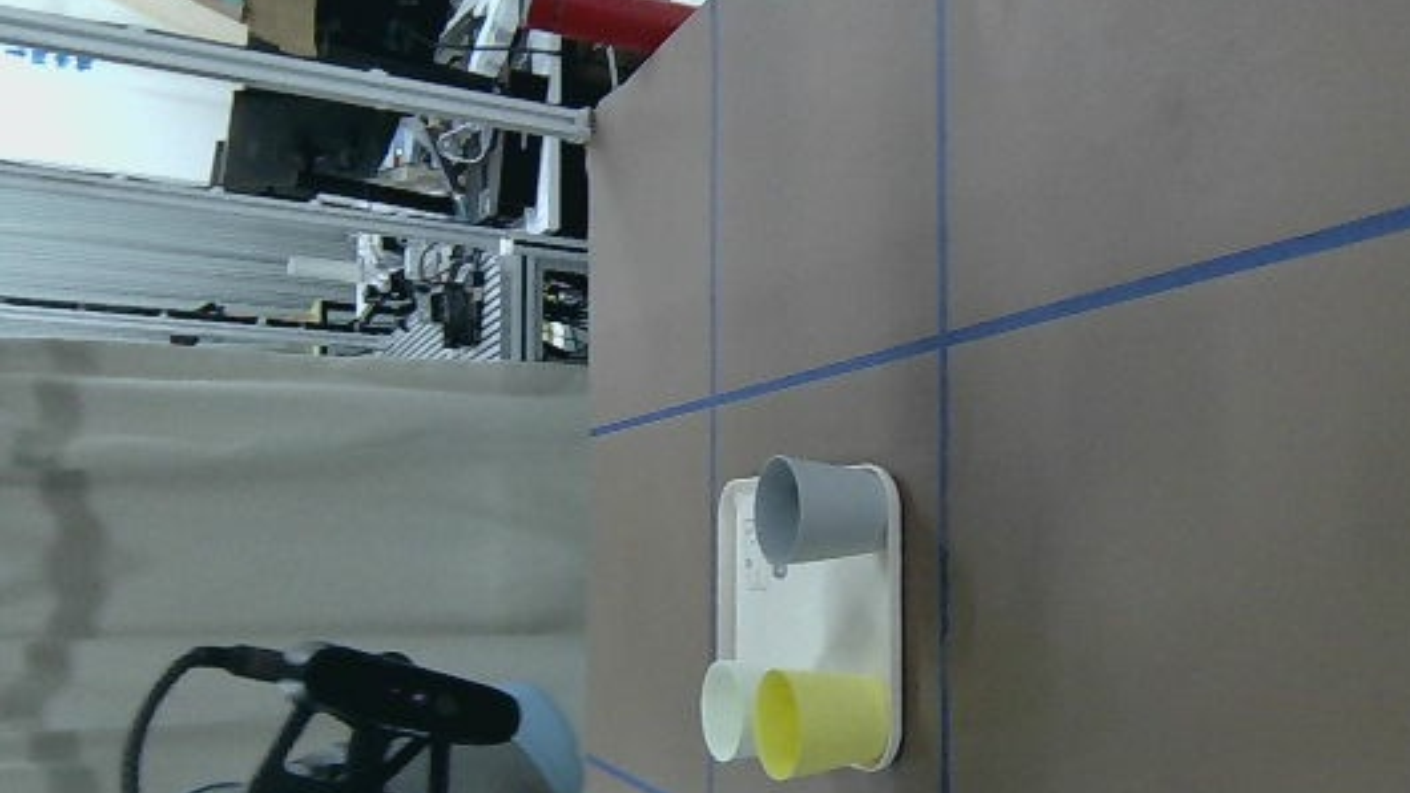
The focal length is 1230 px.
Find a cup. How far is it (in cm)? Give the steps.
Pixel: (826, 722)
Opposite edges: (756, 725), (889, 725)
Size in the image = 889 - 756 = 133 px
Physical size ≈ 9.5 cm
Depth = focal length × physical size / size in the image = 1230 × 9.5 / 133 = 87.9 cm
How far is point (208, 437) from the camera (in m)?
1.829
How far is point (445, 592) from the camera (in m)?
1.978
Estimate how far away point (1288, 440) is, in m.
0.572
